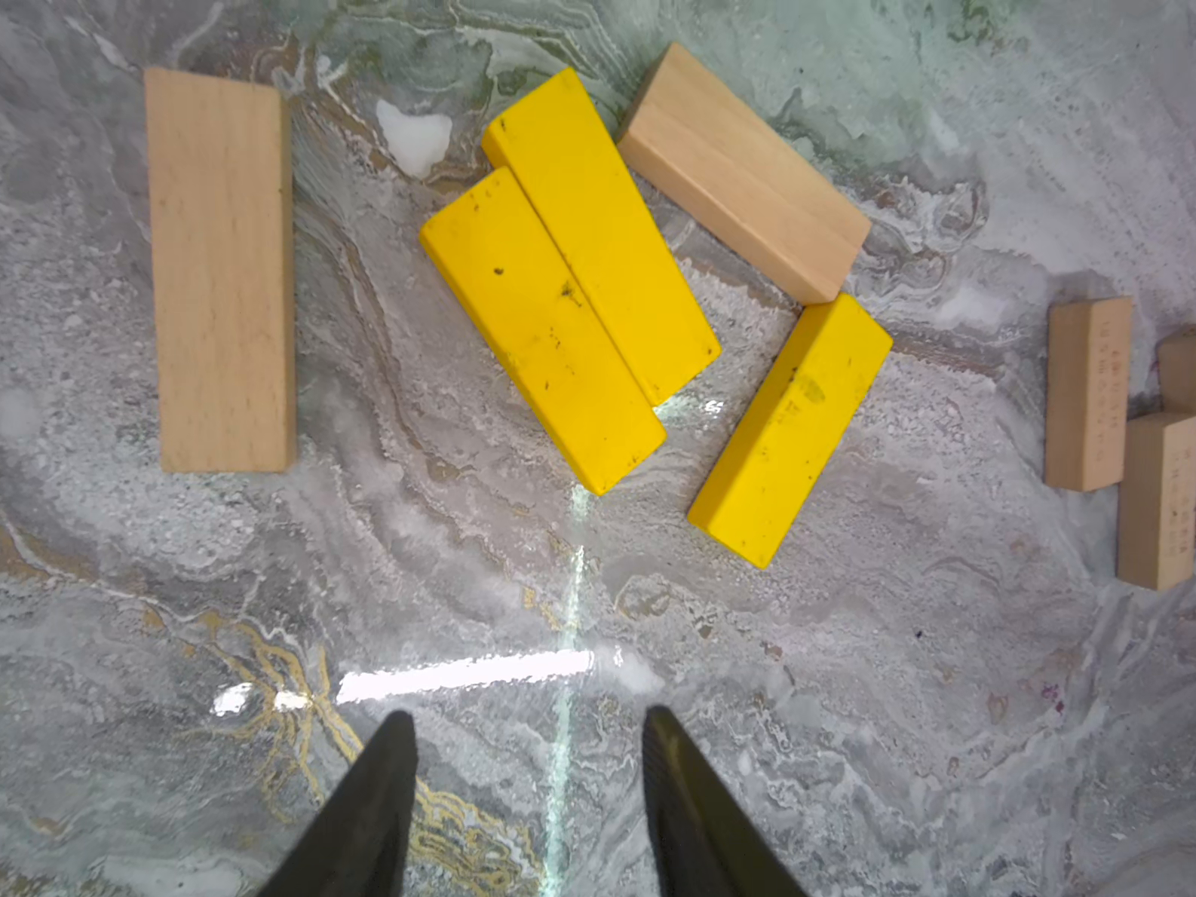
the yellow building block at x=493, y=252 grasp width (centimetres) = 3
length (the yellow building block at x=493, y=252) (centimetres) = 9
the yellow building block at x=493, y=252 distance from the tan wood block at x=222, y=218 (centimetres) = 7
